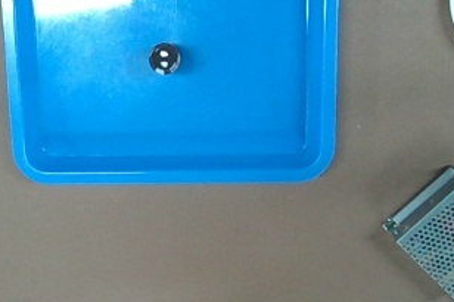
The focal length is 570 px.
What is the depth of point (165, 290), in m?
0.64
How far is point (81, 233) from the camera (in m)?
0.64
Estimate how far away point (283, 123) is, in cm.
60.6
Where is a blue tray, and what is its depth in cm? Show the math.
Pixel: (61, 118)
Endpoints: (5, 54), (338, 46)
Size in pixels = √((338 - 5)² + (54 - 46)²) = 333 px
Real size ≈ 33.3 cm
Distance from the camera = focal length · real size / size in pixels = 570 · 33.3 / 333 = 57.0 cm
